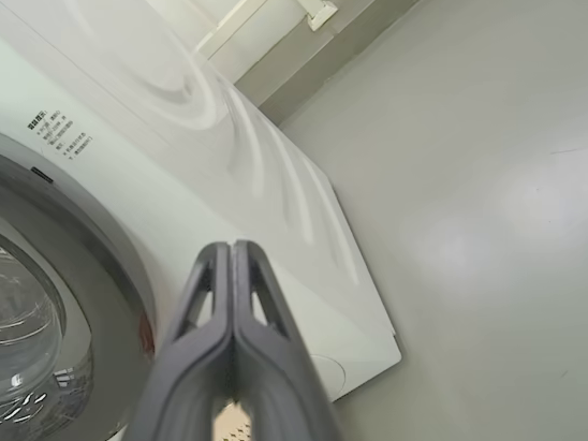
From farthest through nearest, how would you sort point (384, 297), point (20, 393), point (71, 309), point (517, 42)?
1. point (517, 42)
2. point (384, 297)
3. point (20, 393)
4. point (71, 309)

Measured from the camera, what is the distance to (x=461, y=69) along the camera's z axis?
0.96 meters

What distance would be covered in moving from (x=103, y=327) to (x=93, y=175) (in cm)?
15.2

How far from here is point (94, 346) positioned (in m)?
0.51

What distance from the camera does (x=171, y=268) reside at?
50.0 cm

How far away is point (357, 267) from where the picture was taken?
691 mm

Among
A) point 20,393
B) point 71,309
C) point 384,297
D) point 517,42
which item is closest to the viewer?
point 71,309

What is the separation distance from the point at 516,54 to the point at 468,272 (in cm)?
40.7

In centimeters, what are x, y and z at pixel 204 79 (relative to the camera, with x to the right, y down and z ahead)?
(-12.0, -18.9, 68.5)

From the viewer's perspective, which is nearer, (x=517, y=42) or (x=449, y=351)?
(x=449, y=351)

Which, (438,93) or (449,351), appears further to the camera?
(438,93)

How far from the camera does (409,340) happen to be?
26.65 inches

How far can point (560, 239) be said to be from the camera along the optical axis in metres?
0.62

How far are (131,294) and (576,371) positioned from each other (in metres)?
0.41

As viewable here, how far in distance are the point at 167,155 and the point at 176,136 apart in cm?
4.5

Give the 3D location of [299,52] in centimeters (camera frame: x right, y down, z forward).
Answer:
(1.3, -39.9, 122.9)

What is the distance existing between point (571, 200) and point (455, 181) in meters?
0.18

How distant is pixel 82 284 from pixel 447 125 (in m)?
0.65

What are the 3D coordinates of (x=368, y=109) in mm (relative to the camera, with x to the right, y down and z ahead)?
(148, -227, 1091)

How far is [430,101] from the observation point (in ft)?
3.15

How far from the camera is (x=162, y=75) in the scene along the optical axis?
568mm

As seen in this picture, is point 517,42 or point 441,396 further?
point 517,42

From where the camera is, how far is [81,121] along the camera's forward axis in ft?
1.32
